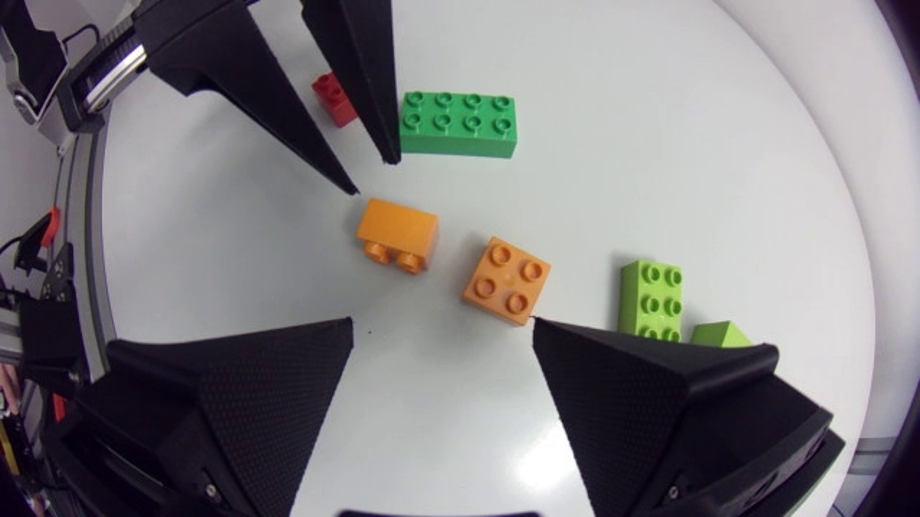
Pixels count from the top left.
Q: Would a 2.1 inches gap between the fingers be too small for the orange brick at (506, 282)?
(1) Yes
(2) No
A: (2) No
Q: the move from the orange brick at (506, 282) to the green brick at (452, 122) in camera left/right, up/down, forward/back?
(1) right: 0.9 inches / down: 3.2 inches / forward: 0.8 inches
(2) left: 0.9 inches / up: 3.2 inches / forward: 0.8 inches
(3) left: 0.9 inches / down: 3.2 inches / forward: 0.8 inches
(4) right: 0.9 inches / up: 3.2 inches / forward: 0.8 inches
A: (2) left: 0.9 inches / up: 3.2 inches / forward: 0.8 inches
